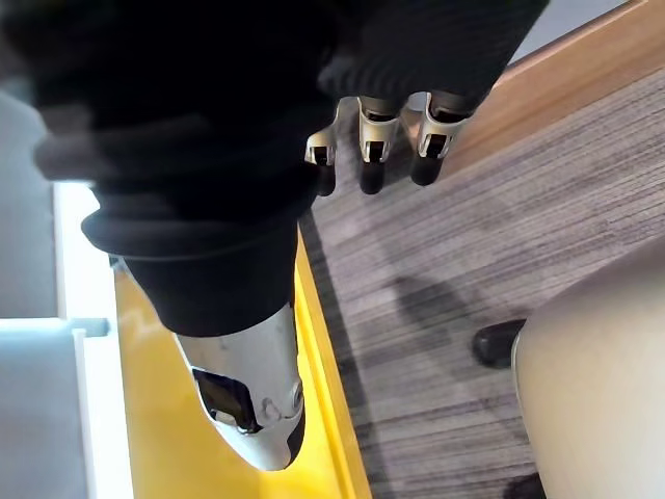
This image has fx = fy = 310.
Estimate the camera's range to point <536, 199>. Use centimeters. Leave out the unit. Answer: 55.5
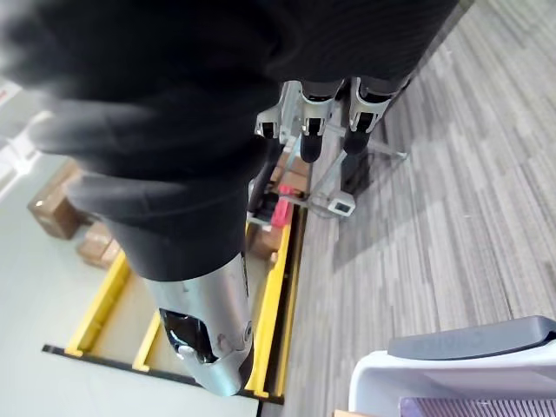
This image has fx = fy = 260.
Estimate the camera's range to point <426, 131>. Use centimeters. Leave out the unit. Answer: 121.1
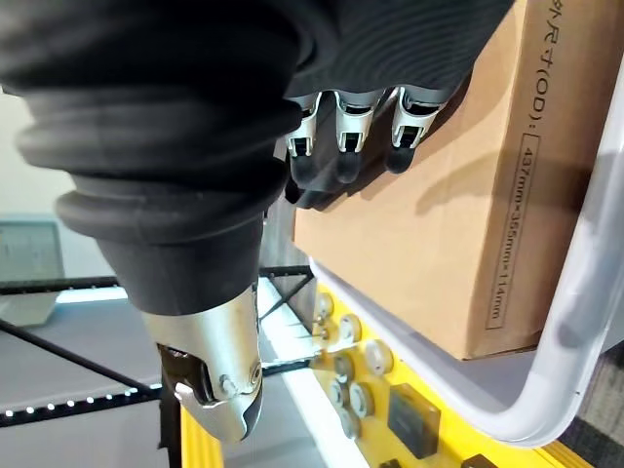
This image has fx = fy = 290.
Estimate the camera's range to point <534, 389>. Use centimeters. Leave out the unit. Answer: 18.7
